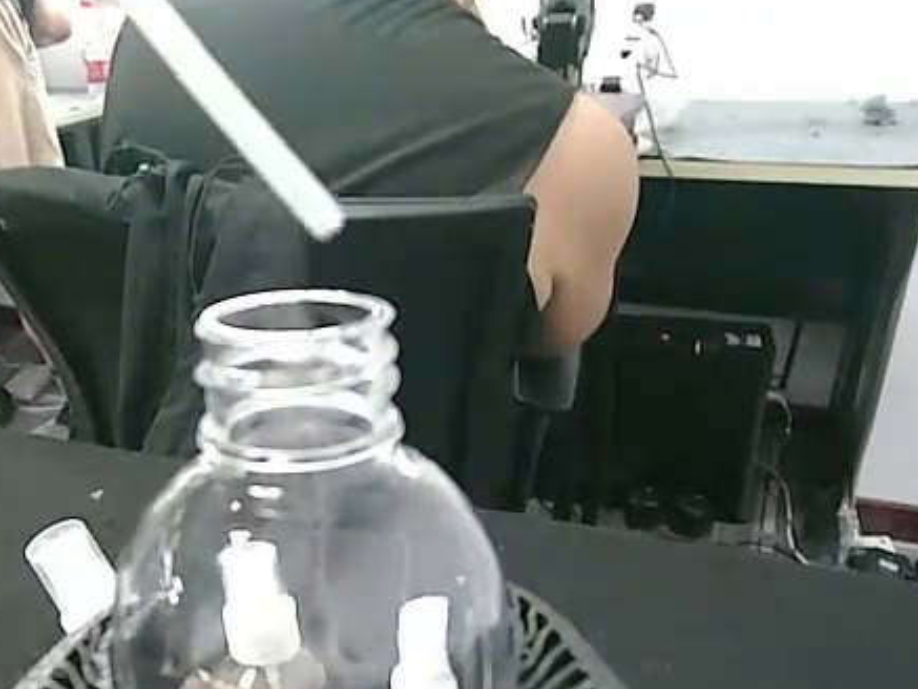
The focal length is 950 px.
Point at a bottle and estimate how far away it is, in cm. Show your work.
Location: (272, 570)
Edges: (116, 618), (505, 618)
Size in the image = 505 - 116 = 389 px
True size ≈ 4.4 cm
Distance = focal length × true size / size in the image = 950 × 4.4 / 389 = 10.7 cm
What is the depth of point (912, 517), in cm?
179.8
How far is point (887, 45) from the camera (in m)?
1.522
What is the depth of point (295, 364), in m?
0.102
